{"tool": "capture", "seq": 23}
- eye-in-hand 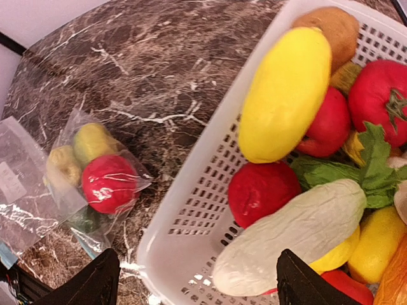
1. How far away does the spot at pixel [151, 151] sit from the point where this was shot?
30.7 centimeters
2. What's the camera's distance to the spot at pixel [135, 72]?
35.2 centimeters
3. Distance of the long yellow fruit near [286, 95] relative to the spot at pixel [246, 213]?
10.4 centimeters
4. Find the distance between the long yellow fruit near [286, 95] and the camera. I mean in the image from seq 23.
13.3 centimeters
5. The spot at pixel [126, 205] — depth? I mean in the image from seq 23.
25.0 centimeters
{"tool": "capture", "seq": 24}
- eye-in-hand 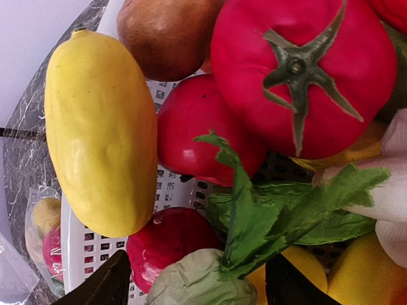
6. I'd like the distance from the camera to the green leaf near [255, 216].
7.6 centimeters
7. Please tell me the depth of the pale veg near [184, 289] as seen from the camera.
7.3 centimeters
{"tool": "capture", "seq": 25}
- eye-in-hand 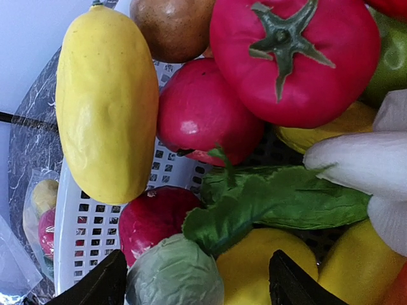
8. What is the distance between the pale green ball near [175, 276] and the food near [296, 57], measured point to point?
9.4 centimeters
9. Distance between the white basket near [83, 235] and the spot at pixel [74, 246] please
1.3 centimeters
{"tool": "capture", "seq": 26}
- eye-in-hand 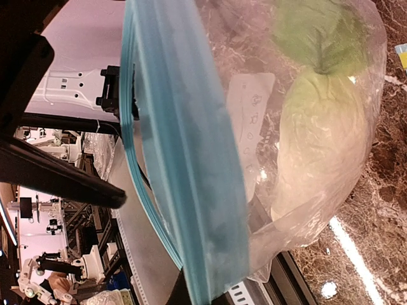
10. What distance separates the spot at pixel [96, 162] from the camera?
79.3 centimeters
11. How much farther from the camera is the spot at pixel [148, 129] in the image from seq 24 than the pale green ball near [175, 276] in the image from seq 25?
2.8 centimeters
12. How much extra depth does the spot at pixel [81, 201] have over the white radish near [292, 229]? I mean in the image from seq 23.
11.1 centimeters
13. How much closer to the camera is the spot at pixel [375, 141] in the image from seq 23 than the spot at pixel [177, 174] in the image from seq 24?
5.9 centimeters
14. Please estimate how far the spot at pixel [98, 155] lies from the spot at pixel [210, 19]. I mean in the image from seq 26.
64.6 centimeters
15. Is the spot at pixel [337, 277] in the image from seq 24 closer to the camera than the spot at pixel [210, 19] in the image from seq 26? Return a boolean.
True
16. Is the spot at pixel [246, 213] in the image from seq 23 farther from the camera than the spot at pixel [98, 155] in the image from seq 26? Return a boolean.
False
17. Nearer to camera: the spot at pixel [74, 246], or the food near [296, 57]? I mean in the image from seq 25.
The food near [296, 57]
